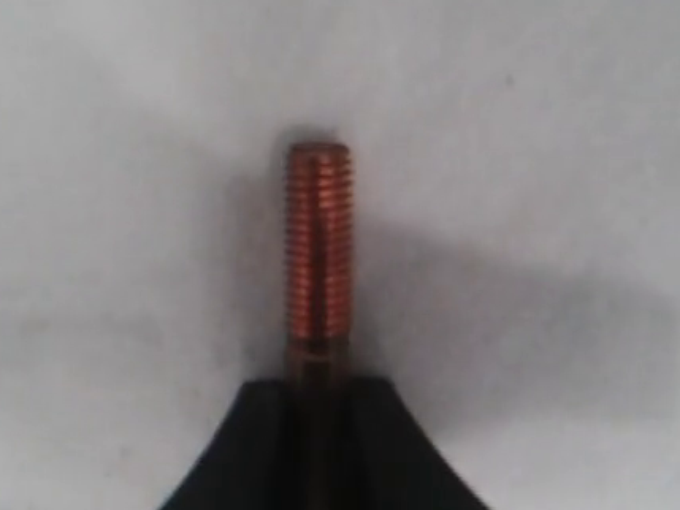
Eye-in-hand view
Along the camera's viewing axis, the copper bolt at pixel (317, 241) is 0.11 m out.
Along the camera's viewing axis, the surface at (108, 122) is 0.11 m out.
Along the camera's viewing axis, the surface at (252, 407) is 0.11 m out.
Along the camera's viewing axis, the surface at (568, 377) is 0.13 m out.
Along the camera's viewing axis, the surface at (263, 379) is 0.13 m out.
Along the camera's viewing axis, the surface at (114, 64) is 0.11 m out.
